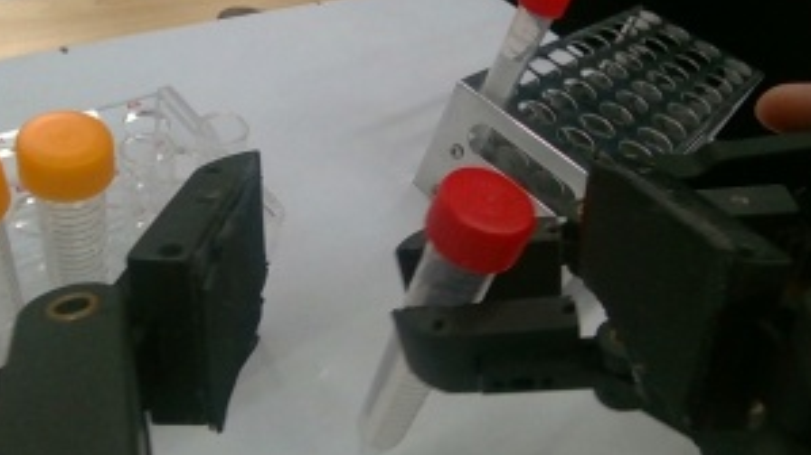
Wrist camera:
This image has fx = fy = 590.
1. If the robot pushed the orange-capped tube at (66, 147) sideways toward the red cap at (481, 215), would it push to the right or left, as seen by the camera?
right
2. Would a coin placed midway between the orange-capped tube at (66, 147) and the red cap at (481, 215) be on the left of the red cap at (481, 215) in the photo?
yes
